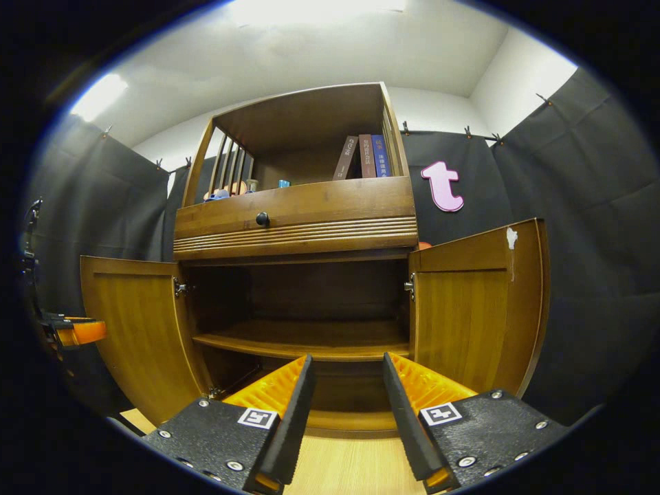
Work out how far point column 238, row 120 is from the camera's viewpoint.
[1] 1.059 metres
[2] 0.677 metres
[2] 0.677 metres
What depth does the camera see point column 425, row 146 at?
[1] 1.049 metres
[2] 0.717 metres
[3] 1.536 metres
[1] 1.049 metres
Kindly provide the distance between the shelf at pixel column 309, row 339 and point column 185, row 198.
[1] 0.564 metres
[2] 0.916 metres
[1] 0.564 metres
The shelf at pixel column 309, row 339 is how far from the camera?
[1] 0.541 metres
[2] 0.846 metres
[1] 0.541 metres
